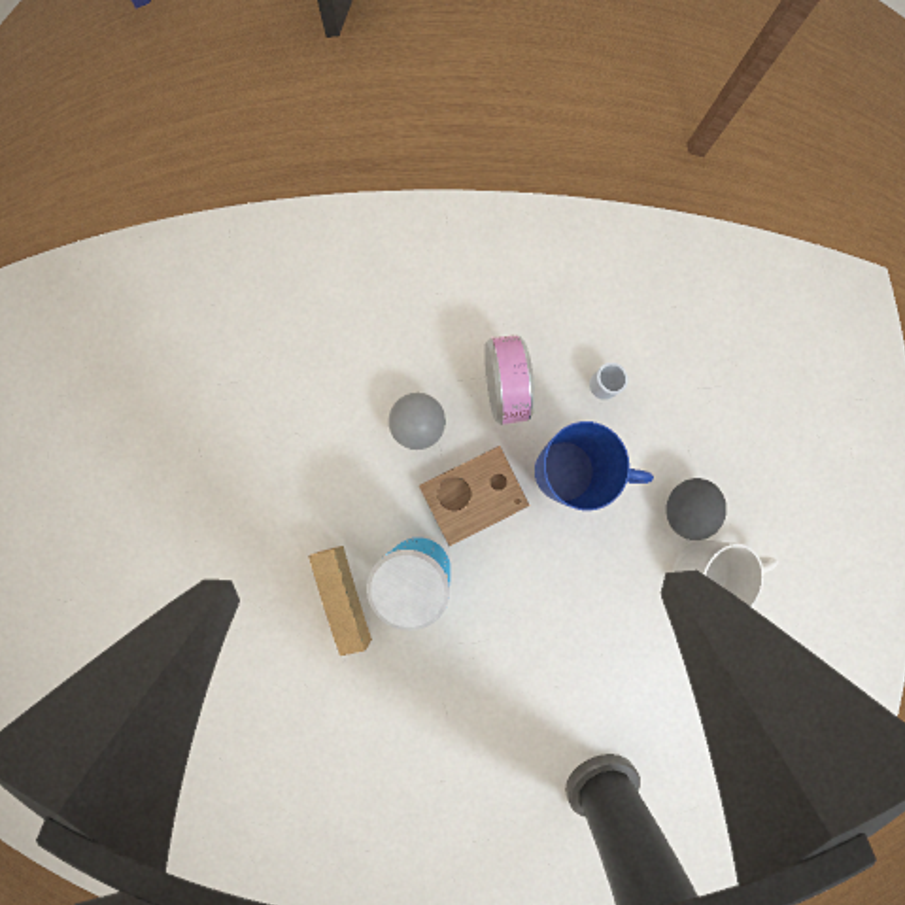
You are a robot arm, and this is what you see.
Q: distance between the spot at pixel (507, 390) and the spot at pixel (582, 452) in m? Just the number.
0.128
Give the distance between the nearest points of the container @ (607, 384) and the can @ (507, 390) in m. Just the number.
0.076
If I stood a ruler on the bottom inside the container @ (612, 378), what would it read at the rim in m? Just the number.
0.029
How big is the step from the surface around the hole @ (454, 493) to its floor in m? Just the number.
0.015
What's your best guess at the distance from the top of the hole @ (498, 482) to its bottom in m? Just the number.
0.013
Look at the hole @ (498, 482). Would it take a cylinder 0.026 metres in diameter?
No.
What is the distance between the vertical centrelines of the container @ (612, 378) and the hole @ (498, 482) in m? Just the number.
0.159
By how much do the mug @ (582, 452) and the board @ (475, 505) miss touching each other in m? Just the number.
0.017
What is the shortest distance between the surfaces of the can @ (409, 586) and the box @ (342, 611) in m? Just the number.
0.038
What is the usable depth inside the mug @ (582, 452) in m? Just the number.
0.090
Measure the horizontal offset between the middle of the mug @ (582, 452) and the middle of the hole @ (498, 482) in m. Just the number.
0.072
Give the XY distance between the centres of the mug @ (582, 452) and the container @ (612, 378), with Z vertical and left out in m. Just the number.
0.106
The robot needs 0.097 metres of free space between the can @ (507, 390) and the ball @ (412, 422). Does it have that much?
No.
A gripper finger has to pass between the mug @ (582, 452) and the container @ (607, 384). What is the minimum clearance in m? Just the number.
0.054
